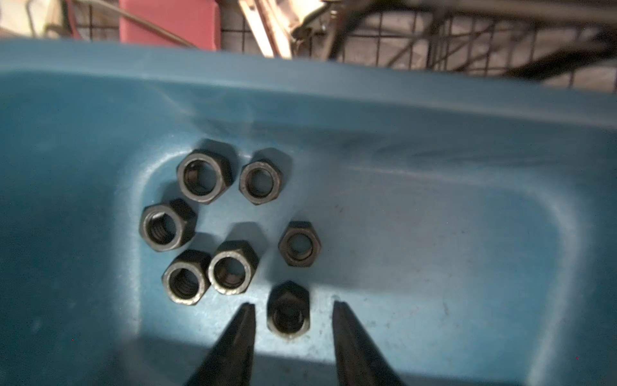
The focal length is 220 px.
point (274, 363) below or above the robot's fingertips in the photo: below
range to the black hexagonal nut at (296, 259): 10.1 centimetres
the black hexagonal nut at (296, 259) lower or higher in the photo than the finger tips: higher
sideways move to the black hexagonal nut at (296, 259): left: 0.1 centimetres
